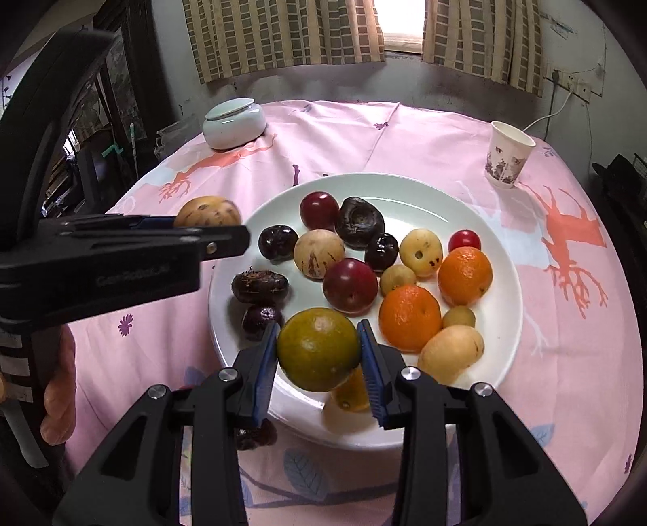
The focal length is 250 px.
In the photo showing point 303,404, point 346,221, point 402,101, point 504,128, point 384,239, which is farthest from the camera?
point 402,101

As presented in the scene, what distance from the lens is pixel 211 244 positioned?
0.115 metres

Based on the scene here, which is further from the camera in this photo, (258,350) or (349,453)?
(349,453)

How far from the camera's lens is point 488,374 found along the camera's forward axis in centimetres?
12.4

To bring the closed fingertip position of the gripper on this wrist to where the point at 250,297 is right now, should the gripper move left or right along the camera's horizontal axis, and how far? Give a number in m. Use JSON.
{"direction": "left", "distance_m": 0.052}

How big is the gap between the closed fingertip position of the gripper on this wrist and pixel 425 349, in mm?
65

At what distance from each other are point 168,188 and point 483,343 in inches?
19.56

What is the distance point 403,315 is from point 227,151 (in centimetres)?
46.6

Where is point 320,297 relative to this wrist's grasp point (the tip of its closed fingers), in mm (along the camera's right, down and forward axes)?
(-1, -9, 74)

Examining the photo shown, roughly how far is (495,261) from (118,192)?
2138 mm

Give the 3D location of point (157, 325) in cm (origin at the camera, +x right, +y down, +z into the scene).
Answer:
(-16.4, 6.2, 20.7)

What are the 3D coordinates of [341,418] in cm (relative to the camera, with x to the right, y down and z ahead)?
(1.3, 9.8, 13.6)

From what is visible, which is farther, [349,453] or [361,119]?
[361,119]

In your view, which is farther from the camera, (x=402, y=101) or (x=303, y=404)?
(x=402, y=101)

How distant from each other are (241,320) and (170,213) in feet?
0.820

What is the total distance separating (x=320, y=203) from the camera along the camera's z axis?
8.94 inches

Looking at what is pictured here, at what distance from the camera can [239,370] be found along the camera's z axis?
8.3 centimetres

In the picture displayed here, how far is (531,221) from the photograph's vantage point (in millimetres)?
225

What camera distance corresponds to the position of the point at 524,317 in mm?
162

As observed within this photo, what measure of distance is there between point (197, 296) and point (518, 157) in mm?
423

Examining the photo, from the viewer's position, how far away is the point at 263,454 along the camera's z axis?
0.133m

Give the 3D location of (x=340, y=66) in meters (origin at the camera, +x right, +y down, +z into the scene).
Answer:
(0.084, -0.830, 0.799)

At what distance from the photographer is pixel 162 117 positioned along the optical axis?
1150 mm

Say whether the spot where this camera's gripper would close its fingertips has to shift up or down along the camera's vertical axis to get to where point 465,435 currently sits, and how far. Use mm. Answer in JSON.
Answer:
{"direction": "down", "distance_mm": 19}

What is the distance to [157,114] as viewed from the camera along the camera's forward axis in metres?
1.112

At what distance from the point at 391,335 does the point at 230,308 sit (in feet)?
0.400

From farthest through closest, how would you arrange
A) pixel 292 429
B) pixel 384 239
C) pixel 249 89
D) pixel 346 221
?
pixel 249 89 > pixel 346 221 > pixel 384 239 > pixel 292 429
